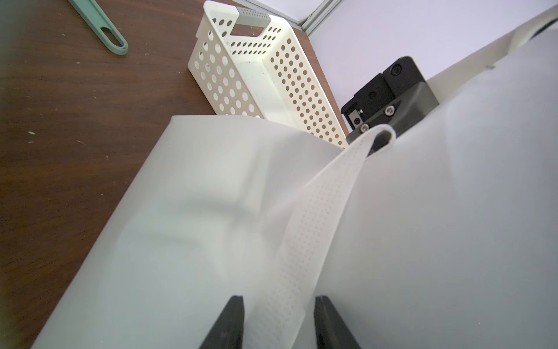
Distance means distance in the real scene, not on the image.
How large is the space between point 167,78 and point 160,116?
0.06 m

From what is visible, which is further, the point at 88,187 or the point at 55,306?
the point at 88,187

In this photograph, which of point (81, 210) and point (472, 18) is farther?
point (472, 18)

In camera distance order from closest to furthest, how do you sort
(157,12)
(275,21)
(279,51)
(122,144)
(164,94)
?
(122,144) < (164,94) < (157,12) < (275,21) < (279,51)

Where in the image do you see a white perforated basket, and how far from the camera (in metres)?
[217, 78], 0.262 metres

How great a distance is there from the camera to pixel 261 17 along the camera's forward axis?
304mm

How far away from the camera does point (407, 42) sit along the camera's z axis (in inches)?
22.26

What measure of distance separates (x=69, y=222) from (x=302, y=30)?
2.534 ft

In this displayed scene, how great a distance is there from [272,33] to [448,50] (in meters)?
0.51

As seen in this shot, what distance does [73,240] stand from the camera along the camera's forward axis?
0.16 metres

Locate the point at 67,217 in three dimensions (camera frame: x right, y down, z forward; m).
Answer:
(-0.177, 0.021, 0.163)

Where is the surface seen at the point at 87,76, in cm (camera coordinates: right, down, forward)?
(-19.7, -11.0, 20.1)

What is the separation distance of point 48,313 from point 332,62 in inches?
32.42

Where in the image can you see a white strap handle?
(317, 217)

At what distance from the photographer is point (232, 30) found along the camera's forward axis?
0.32 metres

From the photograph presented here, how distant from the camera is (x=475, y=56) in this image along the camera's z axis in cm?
13.5

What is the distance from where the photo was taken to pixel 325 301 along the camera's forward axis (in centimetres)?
8.9

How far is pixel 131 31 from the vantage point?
0.25 m

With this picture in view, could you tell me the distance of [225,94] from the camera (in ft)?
0.87
